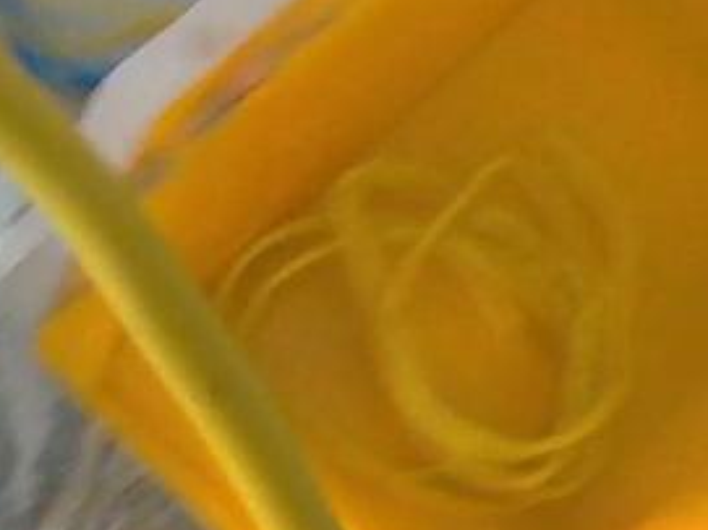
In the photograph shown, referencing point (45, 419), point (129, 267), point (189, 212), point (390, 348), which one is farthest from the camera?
point (45, 419)

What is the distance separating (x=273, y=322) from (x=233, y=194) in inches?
1.72

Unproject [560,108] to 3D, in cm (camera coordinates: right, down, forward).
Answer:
(5.1, -3.8, 25.5)

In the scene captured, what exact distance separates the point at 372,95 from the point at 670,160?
0.086m

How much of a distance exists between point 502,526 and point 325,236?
0.075m

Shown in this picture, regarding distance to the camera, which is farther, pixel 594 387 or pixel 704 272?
pixel 704 272

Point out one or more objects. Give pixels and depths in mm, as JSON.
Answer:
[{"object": "loose yellow coil", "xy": [453, 325], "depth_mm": 228}]

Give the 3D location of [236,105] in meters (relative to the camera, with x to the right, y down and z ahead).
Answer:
(-0.019, -0.025, 0.167)

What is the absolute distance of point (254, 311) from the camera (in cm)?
22.8

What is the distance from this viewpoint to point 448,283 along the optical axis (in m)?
0.230

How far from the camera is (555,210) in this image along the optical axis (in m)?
0.243

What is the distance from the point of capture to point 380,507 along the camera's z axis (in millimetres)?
222

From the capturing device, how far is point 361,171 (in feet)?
0.734

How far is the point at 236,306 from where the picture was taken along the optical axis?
0.228 m

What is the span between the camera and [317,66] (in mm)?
175

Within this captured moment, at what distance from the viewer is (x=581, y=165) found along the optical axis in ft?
0.822

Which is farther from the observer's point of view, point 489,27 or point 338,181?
point 489,27

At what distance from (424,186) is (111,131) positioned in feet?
0.281
